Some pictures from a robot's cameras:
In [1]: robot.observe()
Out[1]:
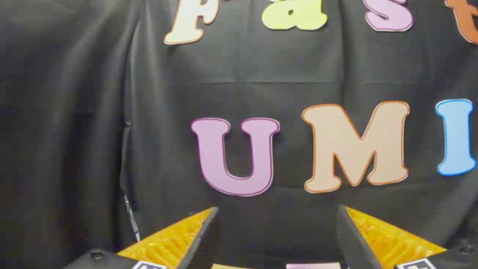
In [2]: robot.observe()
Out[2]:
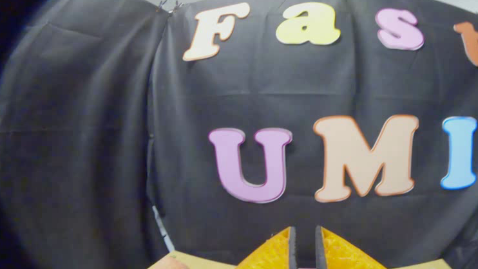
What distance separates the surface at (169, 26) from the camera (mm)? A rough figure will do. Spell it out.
Eight hundred ninety millimetres
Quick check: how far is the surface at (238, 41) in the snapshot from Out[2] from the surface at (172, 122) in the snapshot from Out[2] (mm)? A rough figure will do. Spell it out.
Four hundred forty-nine millimetres
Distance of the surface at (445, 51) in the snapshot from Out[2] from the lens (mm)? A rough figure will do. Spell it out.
Four hundred thirty-three millimetres
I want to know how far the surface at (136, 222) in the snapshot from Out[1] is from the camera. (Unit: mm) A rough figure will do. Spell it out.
Nine hundred thirty millimetres
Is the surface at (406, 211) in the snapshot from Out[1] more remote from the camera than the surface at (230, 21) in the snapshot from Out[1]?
No
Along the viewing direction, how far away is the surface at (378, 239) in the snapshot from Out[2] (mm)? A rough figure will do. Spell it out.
Five hundred sixty millimetres
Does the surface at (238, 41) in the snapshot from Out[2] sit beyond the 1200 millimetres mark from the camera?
No
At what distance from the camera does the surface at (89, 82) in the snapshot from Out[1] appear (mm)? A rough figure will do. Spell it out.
Seven hundred seventy-two millimetres
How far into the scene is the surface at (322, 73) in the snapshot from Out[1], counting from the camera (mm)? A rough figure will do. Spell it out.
Seven hundred four millimetres
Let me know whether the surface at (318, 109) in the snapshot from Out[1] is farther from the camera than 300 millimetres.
Yes
